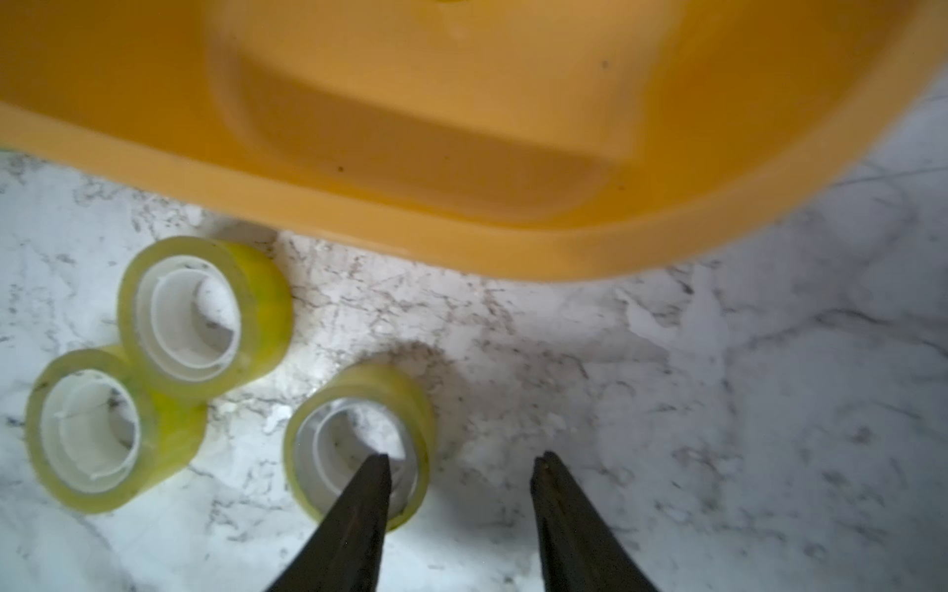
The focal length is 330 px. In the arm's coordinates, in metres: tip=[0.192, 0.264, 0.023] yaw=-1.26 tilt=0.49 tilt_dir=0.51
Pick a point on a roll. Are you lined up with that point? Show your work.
Roll: pixel (205, 301)
Going straight down, the gripper lands at: (469, 456)
Error right in the image ≈ -0.094 m
Error up in the image ≈ 0.046 m
Image right, in the arm's axes = (cos(yaw), sin(yaw)) = (cos(-1.26), sin(-1.26)) = (0.306, -0.952)
Image up, in the arm's axes = (-sin(yaw), cos(yaw)) = (0.952, 0.306)
Move = error right × image right + error up × image up = -0.094 × (0.306, -0.952) + 0.046 × (0.952, 0.306) = (0.015, 0.104) m
Target = tip + move = (0.192, 0.264) + (0.015, 0.104) = (0.207, 0.368) m
Distance to move = √(0.015² + 0.104²) = 0.105 m
Lined up (within 0.02 m)? 0.105 ≥ 0.02, so no
